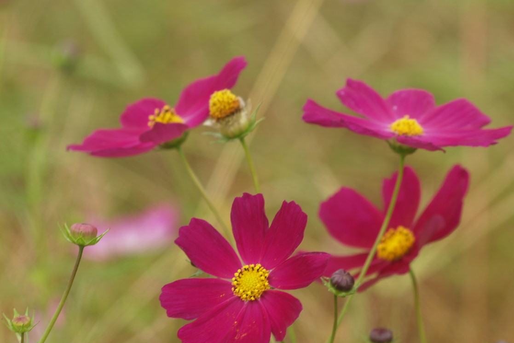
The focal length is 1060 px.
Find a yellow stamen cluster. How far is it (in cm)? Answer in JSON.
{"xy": [395, 243], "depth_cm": 43.6}
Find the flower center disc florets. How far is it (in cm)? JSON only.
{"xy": [250, 282], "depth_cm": 37.6}
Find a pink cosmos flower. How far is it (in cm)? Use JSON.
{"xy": [407, 118], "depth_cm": 44.0}
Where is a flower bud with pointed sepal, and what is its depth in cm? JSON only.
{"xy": [82, 234], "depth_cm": 36.2}
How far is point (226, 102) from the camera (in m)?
0.403
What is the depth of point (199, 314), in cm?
36.9
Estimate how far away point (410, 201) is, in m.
0.457
